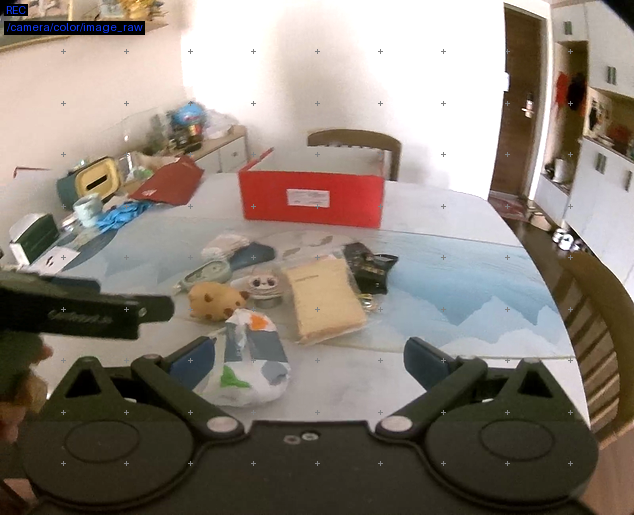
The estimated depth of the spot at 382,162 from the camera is 23.0 in.
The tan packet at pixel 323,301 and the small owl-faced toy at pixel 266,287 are 3.1 in apart.
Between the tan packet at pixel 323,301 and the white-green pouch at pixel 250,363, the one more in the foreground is the white-green pouch.
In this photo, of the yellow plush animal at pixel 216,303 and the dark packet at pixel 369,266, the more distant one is the dark packet.
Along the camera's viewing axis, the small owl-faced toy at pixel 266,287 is 14.7 in out.
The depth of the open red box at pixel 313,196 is 21.3 in.
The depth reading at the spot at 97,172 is 28.2 in.
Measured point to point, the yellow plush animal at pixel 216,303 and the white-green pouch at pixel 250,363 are 4.5 in apart.
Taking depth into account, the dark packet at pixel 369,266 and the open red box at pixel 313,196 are 7.9 in apart.
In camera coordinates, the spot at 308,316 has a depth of 13.3 in.
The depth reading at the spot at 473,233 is 21.4 in.
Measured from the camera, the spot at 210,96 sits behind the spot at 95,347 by 38.8 in.
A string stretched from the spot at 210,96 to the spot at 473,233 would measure 56.6 in.
